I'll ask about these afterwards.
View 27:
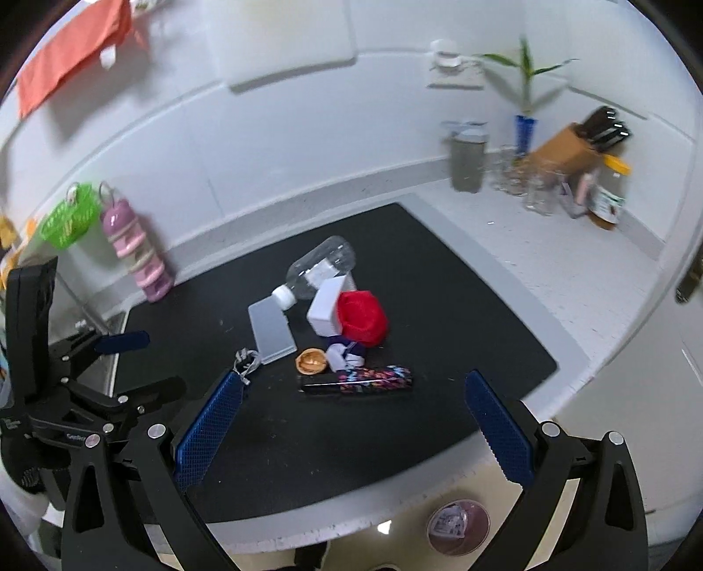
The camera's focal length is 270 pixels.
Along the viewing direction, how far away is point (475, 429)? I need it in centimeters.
23.4 centimeters.
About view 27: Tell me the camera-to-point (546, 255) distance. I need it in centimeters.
38.5 centimeters.
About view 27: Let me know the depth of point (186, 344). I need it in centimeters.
36.2 centimeters.
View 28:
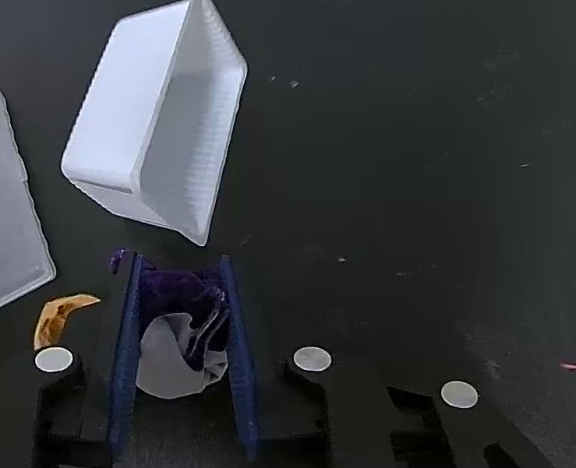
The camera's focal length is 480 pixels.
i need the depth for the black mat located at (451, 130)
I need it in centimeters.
17.4 centimeters.
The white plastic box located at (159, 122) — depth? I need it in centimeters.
13.8 centimeters.
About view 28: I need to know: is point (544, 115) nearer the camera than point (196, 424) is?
No.
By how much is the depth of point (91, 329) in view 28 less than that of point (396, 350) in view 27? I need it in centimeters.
22.4 centimeters.
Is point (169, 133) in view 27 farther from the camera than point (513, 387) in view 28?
Yes.
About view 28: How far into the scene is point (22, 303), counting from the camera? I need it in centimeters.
16.5 centimeters.
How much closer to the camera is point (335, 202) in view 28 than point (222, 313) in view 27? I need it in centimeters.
22.7 centimeters.
